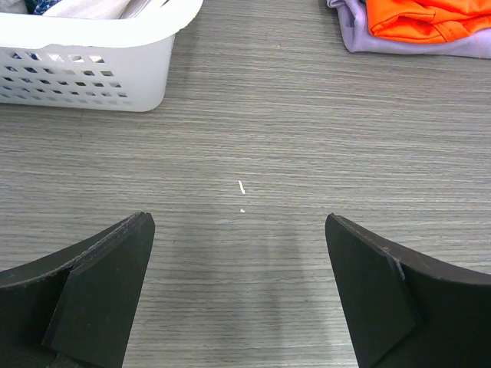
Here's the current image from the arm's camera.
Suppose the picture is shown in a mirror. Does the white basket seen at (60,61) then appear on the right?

Yes.

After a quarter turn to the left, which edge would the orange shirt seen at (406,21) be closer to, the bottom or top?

Top.

